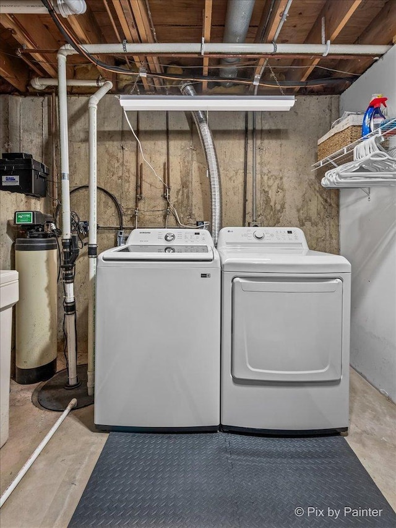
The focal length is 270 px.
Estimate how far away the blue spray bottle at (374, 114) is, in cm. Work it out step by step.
Opposite edges: (377, 95), (368, 134)
Physical size ≈ 26.1 cm
Size in pixels = √((377 - 368)² + (134 - 95)²) = 40 px
Depth = focal length × physical size / size in pixels = 270 × 26.1 / 40 = 176.2 cm
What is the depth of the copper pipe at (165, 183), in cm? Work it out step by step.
Opposite edges: (165, 162), (165, 199)
Physical size ≈ 34.7 cm
Size in pixels = 199 - 162 = 37 px
Depth = focal length × physical size / size in pixels = 270 × 34.7 / 37 = 253.2 cm
